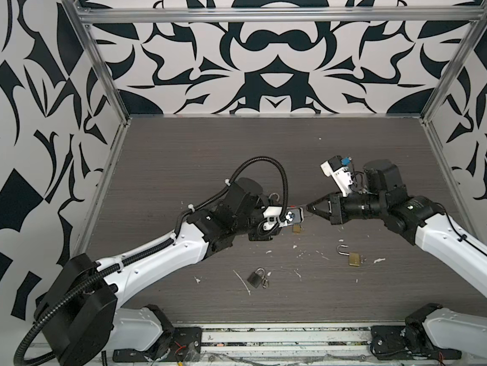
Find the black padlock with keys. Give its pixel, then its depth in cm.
(258, 278), 85.0 cm
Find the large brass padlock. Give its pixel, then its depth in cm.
(354, 258), 88.2 cm
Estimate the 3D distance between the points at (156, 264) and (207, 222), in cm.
13.1
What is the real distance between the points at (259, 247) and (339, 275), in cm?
23.0
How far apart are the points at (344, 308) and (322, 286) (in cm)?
7.1
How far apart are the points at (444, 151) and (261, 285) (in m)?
0.852
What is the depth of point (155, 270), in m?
0.496
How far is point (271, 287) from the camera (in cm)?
84.6
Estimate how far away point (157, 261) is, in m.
0.496
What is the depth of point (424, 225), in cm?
55.3
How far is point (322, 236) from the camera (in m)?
0.936
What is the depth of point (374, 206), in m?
0.662
